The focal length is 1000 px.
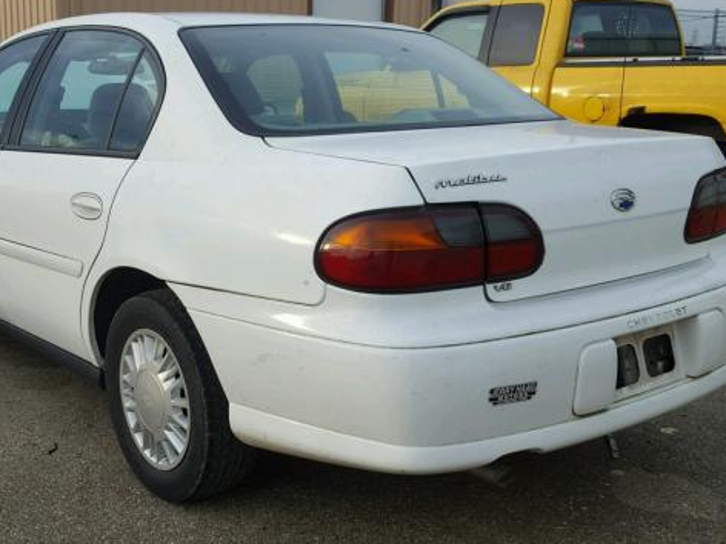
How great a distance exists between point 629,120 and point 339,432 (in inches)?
197

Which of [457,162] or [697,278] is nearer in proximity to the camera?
[457,162]

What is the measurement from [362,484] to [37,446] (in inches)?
46.9

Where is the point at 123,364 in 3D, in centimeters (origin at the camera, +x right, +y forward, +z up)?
(-76, 315, -29)

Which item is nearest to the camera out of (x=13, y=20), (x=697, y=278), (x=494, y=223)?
(x=494, y=223)

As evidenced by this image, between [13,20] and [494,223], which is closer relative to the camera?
[494,223]

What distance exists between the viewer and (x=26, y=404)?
3938 millimetres

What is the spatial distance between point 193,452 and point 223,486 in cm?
17

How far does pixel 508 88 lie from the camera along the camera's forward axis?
3.79 metres

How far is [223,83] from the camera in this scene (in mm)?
3018

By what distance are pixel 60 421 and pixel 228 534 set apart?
1.16 meters

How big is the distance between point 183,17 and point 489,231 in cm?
157

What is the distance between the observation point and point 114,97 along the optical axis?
3.32 metres

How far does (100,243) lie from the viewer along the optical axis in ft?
10.1

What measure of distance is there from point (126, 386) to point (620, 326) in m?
1.52

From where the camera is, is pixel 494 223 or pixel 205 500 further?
pixel 205 500

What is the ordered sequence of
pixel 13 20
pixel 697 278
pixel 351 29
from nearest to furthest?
pixel 697 278 < pixel 351 29 < pixel 13 20

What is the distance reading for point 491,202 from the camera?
8.12 feet

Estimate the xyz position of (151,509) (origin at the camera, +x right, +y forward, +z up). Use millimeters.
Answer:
(-647, 3043, -727)

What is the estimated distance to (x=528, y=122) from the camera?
3.38 m

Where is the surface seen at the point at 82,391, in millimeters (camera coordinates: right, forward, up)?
(-1164, 4118, -495)

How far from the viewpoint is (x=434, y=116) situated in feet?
10.8

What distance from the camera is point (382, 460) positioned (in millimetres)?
2424
